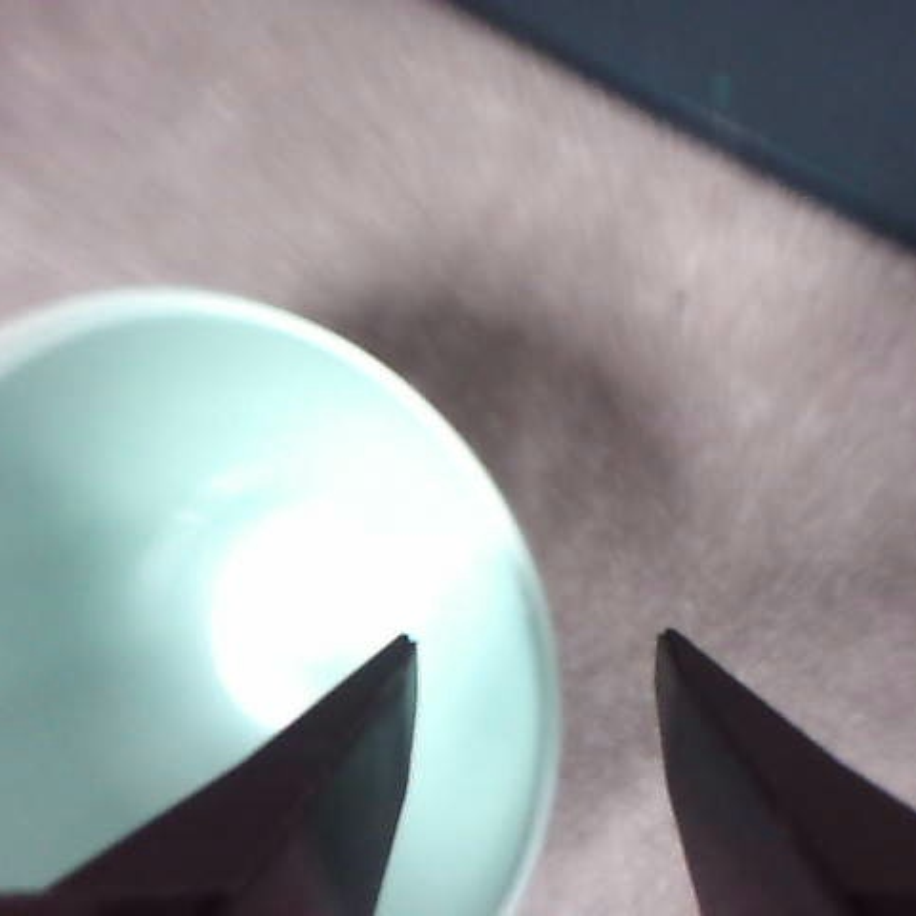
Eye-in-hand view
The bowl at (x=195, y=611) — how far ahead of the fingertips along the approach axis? 5 cm along the approach axis.
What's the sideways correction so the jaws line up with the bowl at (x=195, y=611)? Approximately 7 cm to the left.
